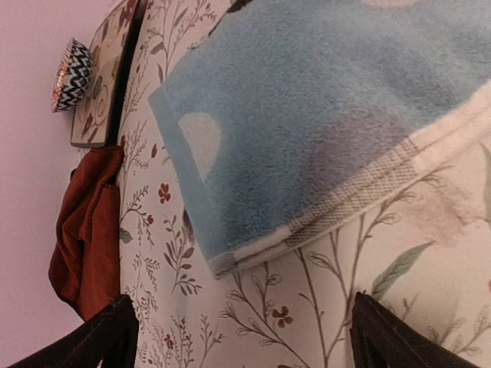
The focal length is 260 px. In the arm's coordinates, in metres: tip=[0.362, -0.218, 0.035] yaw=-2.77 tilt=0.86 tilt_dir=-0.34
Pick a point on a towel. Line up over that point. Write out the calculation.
Towel: at (84, 266)
Where the gripper would land: (288, 290)
Offset right in the picture ≈ -0.360 m
Offset up in the picture ≈ -0.064 m (measured in the arm's xy plane; from this camera angle, the point appears above the landing spot)
Picture right, in the arm's axes = (cos(yaw), sin(yaw)) = (cos(-2.77), sin(-2.77)) = (-0.932, -0.363)
Picture up, in the arm's axes = (-sin(yaw), cos(yaw)) = (0.363, -0.932)
Move = offset right * picture right + offset up * picture up = -0.360 * (-0.932, -0.363) + (-0.064) * (0.363, -0.932) = (0.312, 0.190) m
New position = tip + move = (0.362, -0.218) + (0.312, 0.190) = (0.674, -0.028) m
Length of the move = sqrt(0.312^2 + 0.190^2) = 0.365 m
Lined up to begin with (within 0.02 m)? 0.365 >= 0.02, so no
